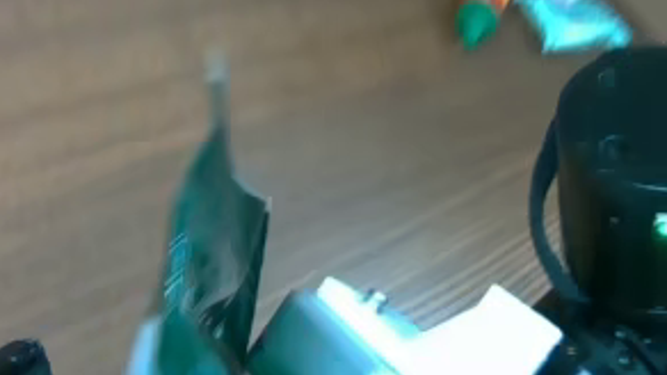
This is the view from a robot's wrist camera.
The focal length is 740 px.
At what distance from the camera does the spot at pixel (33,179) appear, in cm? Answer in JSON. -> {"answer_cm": 45.3}
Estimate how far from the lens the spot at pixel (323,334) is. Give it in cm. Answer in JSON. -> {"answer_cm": 17.1}
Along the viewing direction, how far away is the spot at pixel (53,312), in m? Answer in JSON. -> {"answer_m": 0.420}
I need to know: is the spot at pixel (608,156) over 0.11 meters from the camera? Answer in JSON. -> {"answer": true}
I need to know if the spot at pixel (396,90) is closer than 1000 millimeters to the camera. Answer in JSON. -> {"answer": true}
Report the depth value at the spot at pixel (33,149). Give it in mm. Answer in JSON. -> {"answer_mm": 462}
